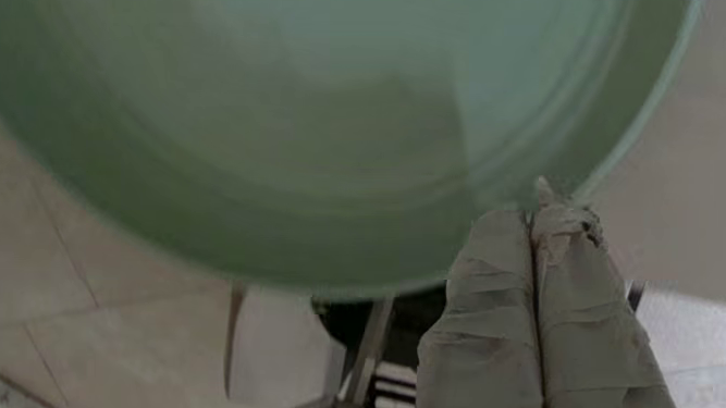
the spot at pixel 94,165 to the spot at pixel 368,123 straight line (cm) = 7.9
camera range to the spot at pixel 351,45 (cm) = 21.5
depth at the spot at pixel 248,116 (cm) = 22.7
